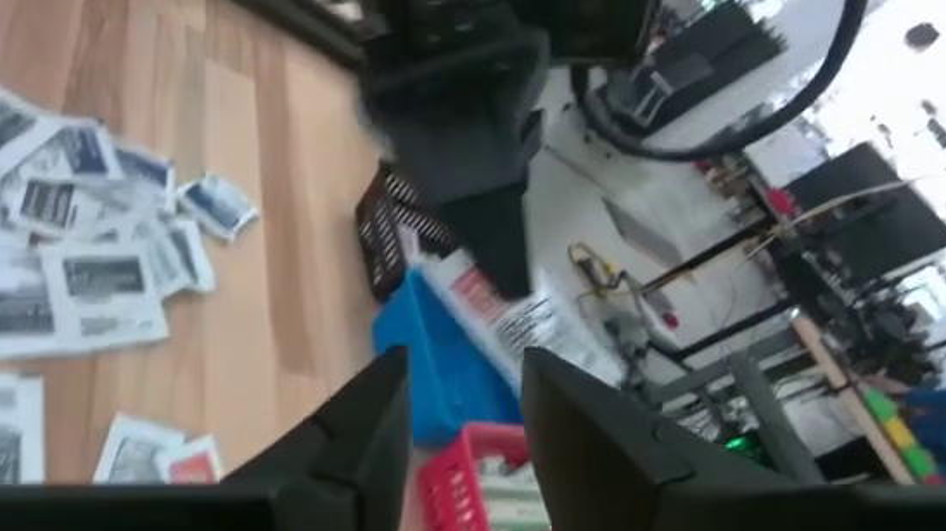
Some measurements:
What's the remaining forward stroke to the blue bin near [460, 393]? ~0.282 meters.
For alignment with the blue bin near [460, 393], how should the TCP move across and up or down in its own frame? 0.026 meters to the right, 0.188 meters down.
